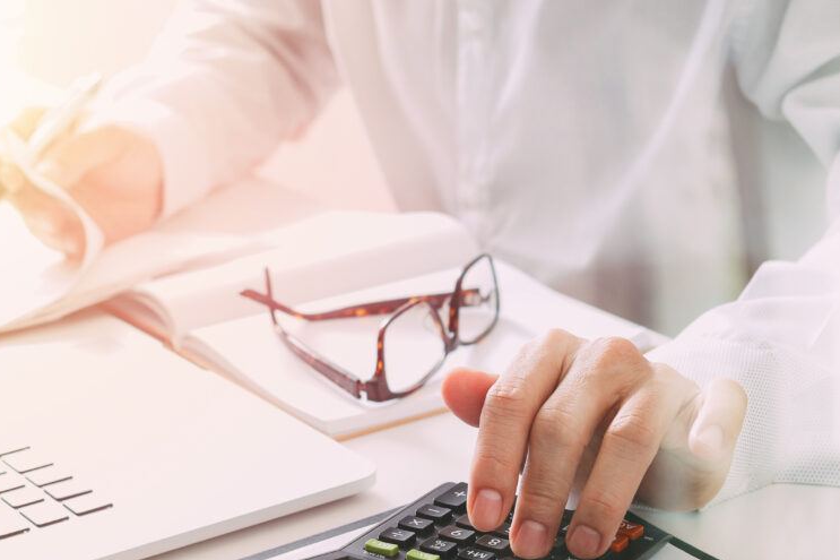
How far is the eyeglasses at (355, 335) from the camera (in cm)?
70.1
